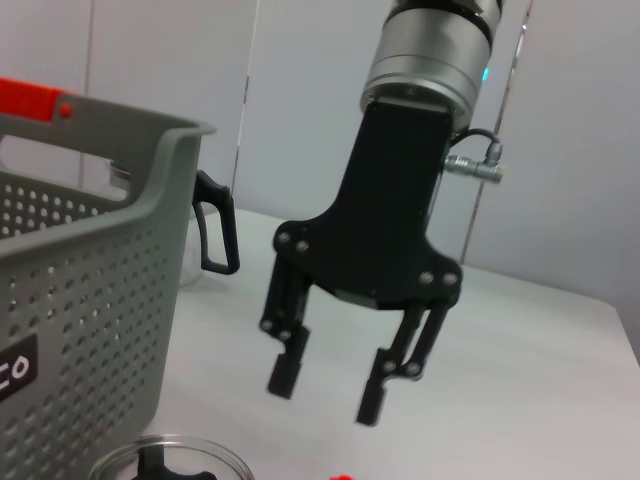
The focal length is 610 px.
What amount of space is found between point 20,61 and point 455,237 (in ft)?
2.019

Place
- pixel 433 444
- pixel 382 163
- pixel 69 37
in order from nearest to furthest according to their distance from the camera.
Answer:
pixel 382 163, pixel 433 444, pixel 69 37

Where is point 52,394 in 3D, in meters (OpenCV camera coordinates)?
(-0.113, 0.065, 0.266)

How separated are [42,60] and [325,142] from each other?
1.523ft

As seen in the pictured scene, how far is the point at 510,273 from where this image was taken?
0.898 meters

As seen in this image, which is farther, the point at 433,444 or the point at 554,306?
the point at 554,306

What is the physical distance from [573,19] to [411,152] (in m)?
0.628

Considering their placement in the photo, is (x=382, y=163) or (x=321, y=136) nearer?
(x=382, y=163)

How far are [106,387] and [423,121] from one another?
0.687ft

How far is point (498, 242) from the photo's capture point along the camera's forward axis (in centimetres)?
89.4

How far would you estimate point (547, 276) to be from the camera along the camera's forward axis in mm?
883

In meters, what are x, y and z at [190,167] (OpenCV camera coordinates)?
(-0.067, -0.042, 0.335)

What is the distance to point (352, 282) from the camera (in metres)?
0.300

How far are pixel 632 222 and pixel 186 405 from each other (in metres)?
0.679

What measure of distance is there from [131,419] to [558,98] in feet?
2.341

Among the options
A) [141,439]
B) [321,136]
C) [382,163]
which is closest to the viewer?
[382,163]

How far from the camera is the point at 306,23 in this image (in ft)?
2.985

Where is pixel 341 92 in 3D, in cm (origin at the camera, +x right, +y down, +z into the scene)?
(4.2, -22.8, 91.7)

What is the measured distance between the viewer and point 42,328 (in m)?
0.249

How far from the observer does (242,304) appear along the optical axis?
0.605m

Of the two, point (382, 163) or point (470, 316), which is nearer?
point (382, 163)

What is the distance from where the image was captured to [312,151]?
95.0cm

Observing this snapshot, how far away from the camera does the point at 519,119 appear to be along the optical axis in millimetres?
851
